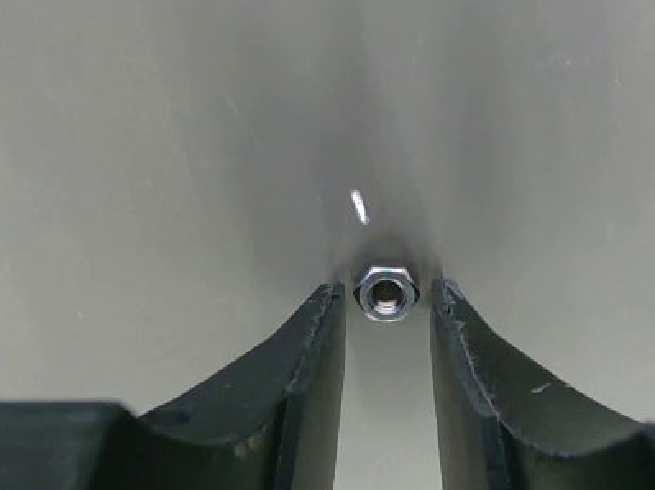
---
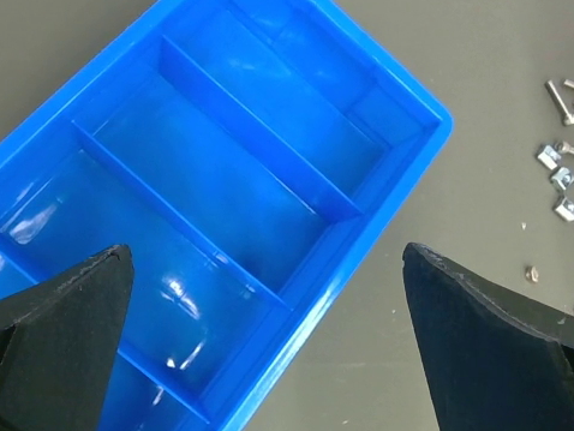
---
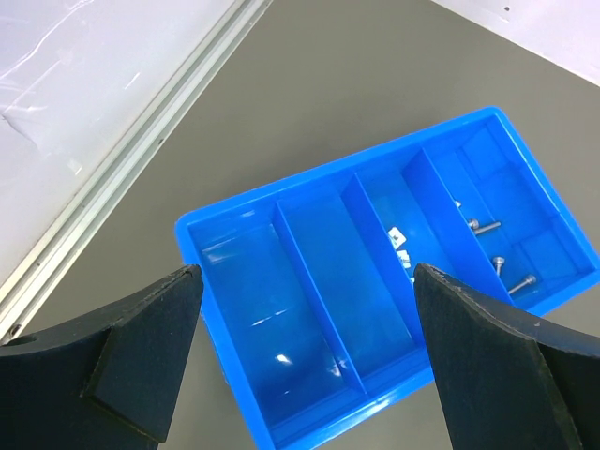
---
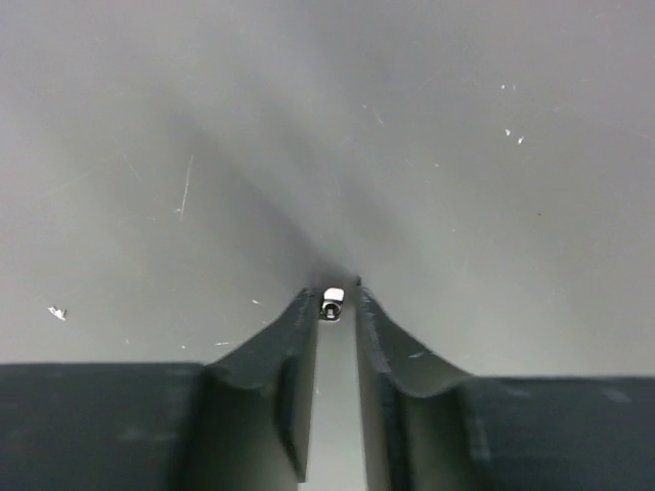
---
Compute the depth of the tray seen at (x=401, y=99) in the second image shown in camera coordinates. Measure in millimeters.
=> Approx. 334 mm.
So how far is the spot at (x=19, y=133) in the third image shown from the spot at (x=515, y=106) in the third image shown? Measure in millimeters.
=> Approx. 576 mm.
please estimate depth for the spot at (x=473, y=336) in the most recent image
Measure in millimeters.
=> Approx. 152 mm.
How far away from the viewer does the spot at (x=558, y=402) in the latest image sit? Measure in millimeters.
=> Approx. 32 mm.
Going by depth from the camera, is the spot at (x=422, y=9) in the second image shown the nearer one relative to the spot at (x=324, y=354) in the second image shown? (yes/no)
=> No.
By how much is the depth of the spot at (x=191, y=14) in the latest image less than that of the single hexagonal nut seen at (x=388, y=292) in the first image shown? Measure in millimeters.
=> 26 mm.
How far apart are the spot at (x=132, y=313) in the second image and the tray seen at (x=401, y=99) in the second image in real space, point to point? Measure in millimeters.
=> Approx. 243 mm.
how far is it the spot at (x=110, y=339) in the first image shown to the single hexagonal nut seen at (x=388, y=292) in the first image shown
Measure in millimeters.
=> Approx. 69 mm.
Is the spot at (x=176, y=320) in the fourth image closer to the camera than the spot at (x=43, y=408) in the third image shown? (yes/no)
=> No.
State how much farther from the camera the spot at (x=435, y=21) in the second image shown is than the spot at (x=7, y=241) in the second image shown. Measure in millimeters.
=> Approx. 146 mm.
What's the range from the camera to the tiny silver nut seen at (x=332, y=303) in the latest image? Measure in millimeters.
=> Approx. 148 mm.
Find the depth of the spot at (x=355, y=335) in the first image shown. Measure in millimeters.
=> Approx. 156 mm.
